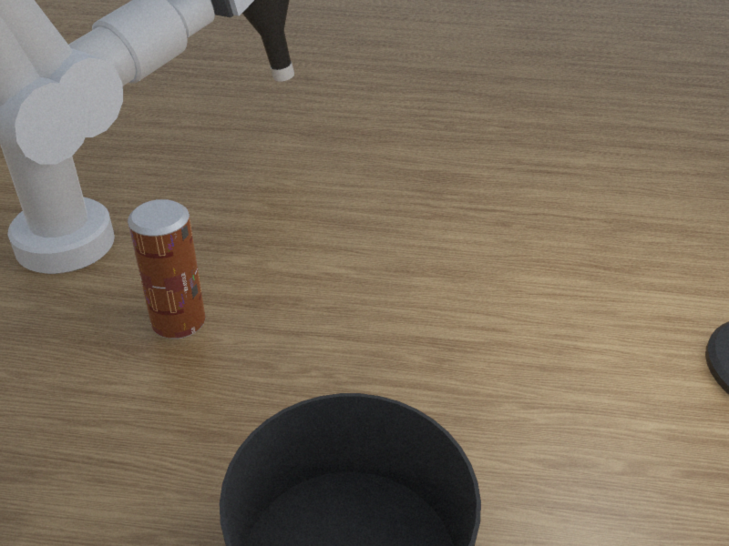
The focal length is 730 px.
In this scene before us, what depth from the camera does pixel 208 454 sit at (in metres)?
0.61

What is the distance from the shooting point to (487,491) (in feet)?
1.93

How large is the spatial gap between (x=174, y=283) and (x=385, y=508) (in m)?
0.28

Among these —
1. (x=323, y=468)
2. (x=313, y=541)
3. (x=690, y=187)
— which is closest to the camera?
(x=313, y=541)

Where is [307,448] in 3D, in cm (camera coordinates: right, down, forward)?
(-4.4, 13.6, 56.4)

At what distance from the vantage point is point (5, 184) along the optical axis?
91.6 centimetres

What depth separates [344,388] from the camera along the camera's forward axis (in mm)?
670

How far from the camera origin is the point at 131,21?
2.489 feet

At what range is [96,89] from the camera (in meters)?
0.72

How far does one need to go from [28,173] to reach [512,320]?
0.51 metres

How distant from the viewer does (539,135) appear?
1.04 meters

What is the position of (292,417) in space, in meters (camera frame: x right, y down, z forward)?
(-0.053, 0.106, 0.534)

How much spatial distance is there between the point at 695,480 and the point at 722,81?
83.1 centimetres

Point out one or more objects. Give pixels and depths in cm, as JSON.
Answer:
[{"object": "can", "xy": [168, 267], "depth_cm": 65.2}]

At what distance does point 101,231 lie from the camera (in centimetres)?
79.2

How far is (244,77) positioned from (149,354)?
61.2 cm

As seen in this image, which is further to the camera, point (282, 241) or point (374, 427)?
point (282, 241)

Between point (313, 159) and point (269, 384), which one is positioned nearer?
point (269, 384)
